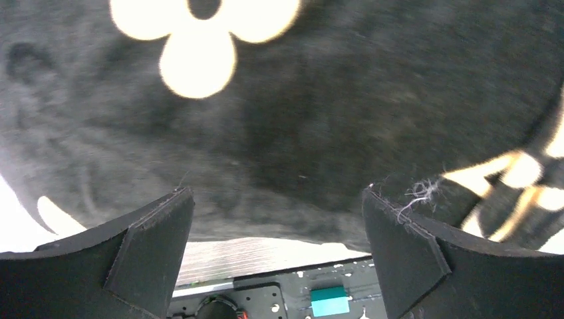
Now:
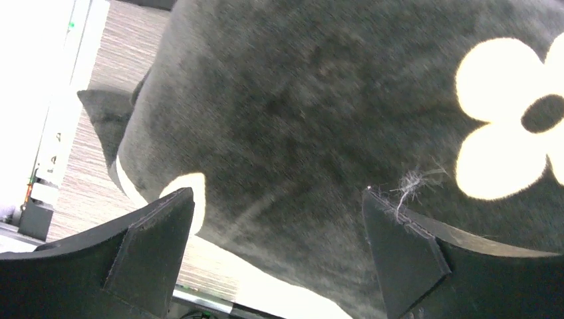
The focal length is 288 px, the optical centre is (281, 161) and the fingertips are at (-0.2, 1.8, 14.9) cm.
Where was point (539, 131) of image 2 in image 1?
[212, 14]
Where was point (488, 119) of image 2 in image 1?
[167, 32]
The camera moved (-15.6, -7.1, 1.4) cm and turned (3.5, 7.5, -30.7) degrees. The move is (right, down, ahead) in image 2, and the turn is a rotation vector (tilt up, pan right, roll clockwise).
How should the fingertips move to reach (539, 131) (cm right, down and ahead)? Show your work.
In image 1: (212, 14)
Lens distortion: small
With the camera's turn undone = (212, 14) rotated by (-3.5, -7.5, 30.7) degrees = (256, 8)
Parallax in x = 256 − 539 = -283 px
Pixels from centre = 256 − 281 = -25 px
Depth = (focal length × move right − pixels from centre × move ahead) ÷ parallax = (288 × (-15.6) − (-25) × 1.4) ÷ (-283) = (-4492.8 − (-35)) ÷ (-283) = -4457.8 ÷ (-283) = 15.8 cm
Right of the camera ≈ 14.3 cm
Down from the camera ≈ -1.7 cm
Offset = (right, down, depth) − fingertips = (14.3, -1.7, 15.8) − (-0.2, 1.8, 14.9) = (14.5, -3.5, 0.9) cm
Between the fingers? no
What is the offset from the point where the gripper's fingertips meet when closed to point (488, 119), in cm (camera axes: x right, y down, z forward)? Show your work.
In image 1: (167, 32)
Lens distortion: small
With the camera's turn undone = (167, 32) rotated by (-3.5, -7.5, 30.7) degrees = (208, -3)
Parallax in x = 208 − 488 = -280 px
Pixels from centre = 208 − 281 = -73 px
Depth = (focal length × move right − pixels from centre × move ahead) ÷ parallax = (288 × (-15.6) − (-73) × 1.4) ÷ (-280) = (-4492.8 − (-102.2)) ÷ (-280) = -4390.6 ÷ (-280) = 15.7 cm
Right of the camera = (x − centre x) × depth ÷ focal length = (488 − 281) × 15.7 ÷ 288 = 11.3 cm
Down from the camera = (y − centre y) × depth ÷ focal length = (119 − 161) × 15.7 ÷ 288 = -2.3 cm
Offset = (right, down, depth) − fingertips = (11.3, -2.3, 15.7) − (-0.2, 1.8, 14.9) = (11.5, -4.1, 0.8) cm
Between the fingers? no
